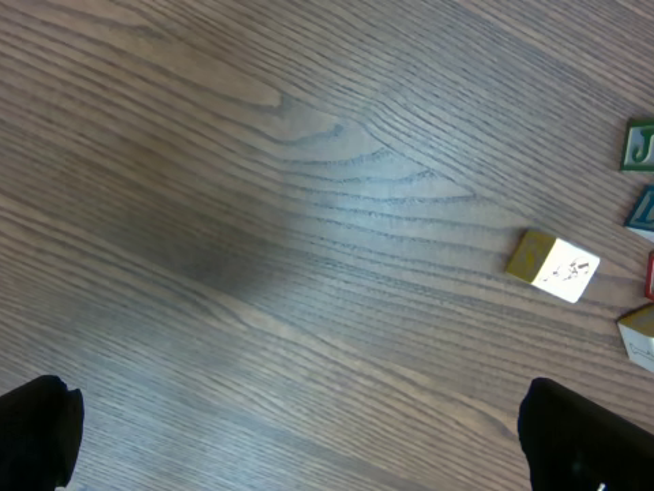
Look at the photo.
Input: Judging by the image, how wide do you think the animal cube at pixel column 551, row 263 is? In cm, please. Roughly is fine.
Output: The animal cube at pixel column 551, row 263: about 3 centimeters.
